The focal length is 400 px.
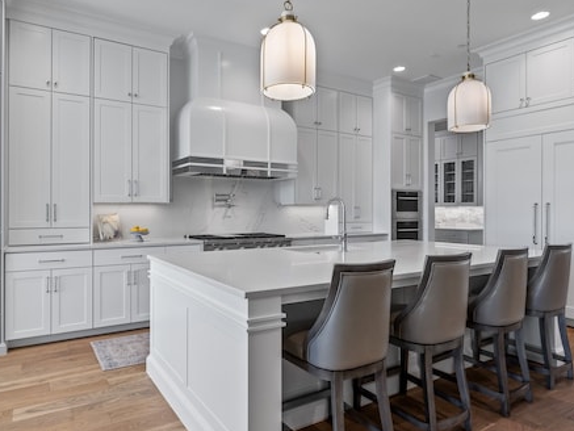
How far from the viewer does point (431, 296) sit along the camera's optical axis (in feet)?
6.48

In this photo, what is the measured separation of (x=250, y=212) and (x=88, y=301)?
2246mm

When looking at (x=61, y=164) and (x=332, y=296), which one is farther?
(x=61, y=164)

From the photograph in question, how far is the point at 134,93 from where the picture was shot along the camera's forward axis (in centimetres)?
391

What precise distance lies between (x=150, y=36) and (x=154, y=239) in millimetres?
2135

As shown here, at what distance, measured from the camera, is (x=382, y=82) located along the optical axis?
581 centimetres

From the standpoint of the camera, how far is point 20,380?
2617 mm

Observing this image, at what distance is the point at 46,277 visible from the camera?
10.7 ft

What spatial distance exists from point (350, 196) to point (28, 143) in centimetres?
400

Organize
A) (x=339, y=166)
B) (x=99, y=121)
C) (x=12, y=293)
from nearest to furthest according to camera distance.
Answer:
(x=12, y=293) → (x=99, y=121) → (x=339, y=166)

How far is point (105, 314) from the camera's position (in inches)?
141

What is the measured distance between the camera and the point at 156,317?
8.59ft

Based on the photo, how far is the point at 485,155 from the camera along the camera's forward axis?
479cm

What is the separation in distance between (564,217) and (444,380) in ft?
7.89

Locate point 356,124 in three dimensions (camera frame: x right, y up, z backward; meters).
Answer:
(0.98, 1.32, -5.79)

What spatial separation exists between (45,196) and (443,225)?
260 inches

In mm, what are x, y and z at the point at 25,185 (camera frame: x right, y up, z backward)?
(-2337, 265, -3351)

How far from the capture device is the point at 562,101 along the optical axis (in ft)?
13.5

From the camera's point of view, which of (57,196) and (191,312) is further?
(57,196)

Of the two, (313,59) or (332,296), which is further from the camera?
(313,59)

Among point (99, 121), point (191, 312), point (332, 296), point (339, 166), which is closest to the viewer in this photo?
point (332, 296)

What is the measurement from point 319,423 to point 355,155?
4.17m

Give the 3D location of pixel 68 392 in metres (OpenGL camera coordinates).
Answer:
(-1.42, -1.14, -2.48)
